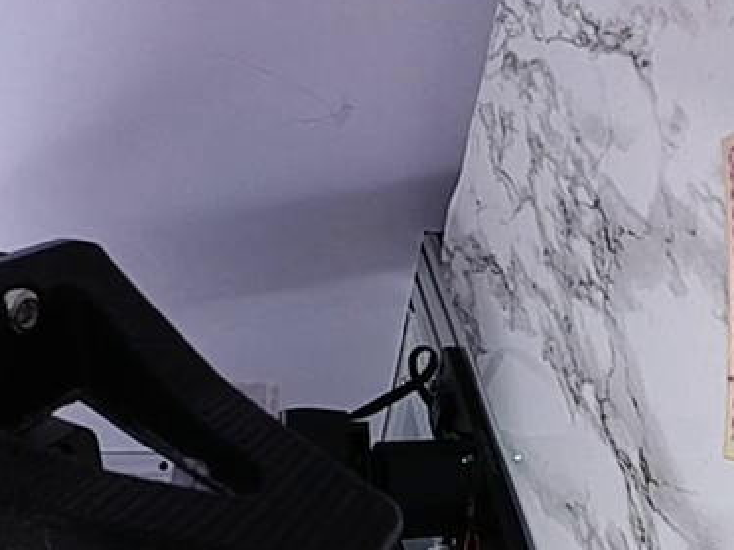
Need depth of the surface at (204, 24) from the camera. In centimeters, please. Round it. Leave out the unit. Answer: 43
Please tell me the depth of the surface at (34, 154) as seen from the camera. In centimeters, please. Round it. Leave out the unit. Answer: 48
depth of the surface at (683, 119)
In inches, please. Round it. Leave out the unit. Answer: 9
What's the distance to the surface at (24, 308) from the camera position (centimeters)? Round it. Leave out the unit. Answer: 9
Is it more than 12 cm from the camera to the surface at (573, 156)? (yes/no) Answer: Yes
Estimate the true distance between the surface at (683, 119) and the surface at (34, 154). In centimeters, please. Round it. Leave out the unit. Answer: 45
